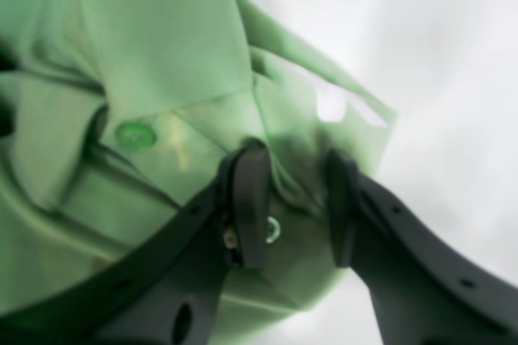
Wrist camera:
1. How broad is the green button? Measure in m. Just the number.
0.012
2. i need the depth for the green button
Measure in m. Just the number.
0.117
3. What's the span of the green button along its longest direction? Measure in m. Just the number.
0.017
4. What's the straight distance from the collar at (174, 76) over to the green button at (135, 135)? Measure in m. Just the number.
0.030
